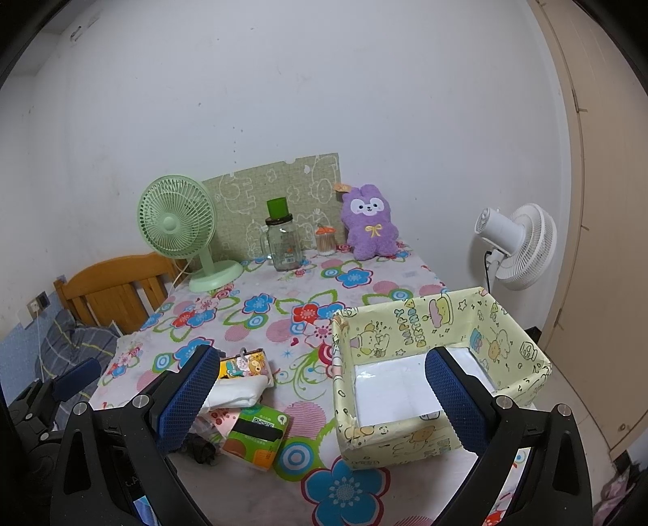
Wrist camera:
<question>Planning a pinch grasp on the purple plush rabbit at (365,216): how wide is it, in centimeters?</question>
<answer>~11.9 cm.</answer>
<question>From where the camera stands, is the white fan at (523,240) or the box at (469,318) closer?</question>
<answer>The box.</answer>
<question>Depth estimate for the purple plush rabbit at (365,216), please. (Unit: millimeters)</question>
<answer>~626 mm.</answer>
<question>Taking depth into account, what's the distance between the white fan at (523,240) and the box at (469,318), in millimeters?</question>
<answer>~521 mm.</answer>
